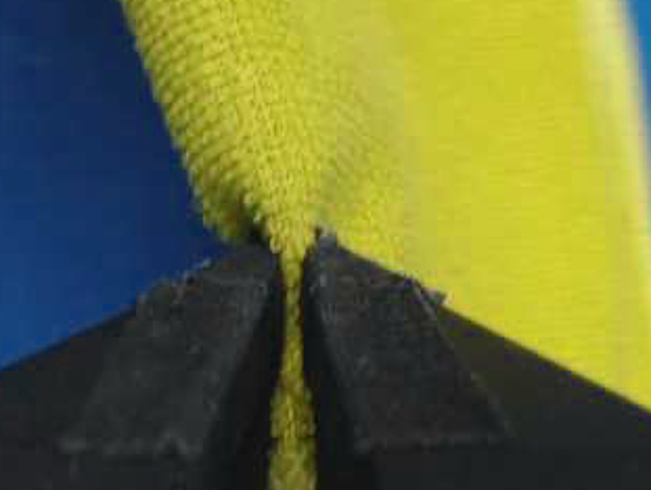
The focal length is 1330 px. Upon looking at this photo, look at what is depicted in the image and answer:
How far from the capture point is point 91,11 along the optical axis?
0.266 m

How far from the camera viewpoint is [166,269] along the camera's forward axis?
25.7 centimetres

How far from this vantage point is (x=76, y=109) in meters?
0.263

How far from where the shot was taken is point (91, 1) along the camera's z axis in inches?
10.49

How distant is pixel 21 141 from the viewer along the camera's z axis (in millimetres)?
262

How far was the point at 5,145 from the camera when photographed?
262 millimetres

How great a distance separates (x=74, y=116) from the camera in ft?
0.862

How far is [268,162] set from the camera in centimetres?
16.2
